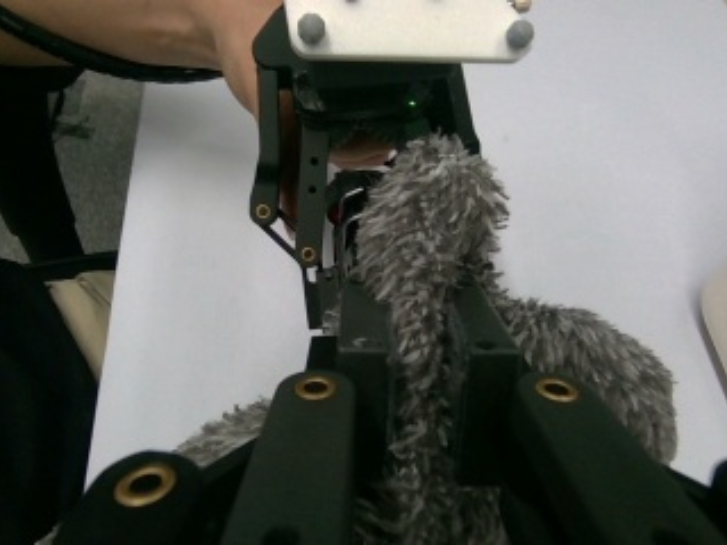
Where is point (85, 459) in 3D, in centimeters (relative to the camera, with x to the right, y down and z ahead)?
(-17.7, 11.9, 30.9)

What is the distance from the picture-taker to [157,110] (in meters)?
0.352

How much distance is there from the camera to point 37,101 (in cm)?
40.2

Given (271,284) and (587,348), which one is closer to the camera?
(587,348)

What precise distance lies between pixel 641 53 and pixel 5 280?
1.760 ft

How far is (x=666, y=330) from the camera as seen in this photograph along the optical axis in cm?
27.5

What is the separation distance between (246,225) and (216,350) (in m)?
0.082

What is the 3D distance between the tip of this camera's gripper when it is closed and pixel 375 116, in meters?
0.094

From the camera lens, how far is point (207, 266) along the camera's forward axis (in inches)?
11.24

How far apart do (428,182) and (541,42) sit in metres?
0.386

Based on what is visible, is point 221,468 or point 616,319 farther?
point 616,319

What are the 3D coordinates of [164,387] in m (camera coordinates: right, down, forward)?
(-0.100, 0.058, 0.248)

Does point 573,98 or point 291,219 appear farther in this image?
point 573,98

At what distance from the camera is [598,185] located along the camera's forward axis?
1.081 feet

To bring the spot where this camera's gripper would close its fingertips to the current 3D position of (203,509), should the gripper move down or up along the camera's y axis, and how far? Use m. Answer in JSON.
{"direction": "down", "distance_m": 0.022}

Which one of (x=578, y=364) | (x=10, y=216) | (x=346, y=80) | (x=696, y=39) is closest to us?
(x=578, y=364)

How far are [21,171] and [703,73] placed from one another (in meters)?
0.597

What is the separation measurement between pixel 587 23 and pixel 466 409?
18.24 inches

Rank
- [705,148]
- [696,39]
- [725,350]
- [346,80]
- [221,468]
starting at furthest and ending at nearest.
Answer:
[696,39]
[705,148]
[725,350]
[346,80]
[221,468]

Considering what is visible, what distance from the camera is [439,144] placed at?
0.372ft

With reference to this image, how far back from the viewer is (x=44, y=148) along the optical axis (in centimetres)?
45.0

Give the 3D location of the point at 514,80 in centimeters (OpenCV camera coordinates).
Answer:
(11.8, -15.0, 38.5)

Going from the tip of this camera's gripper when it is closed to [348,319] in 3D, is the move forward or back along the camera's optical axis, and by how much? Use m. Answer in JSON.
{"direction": "back", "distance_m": 0.027}

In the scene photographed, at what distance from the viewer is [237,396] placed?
9.71 inches

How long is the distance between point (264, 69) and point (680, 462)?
25.6 cm

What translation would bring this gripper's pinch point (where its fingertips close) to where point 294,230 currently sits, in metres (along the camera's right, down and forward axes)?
(-0.033, -0.022, 0.074)

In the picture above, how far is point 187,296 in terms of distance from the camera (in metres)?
0.275
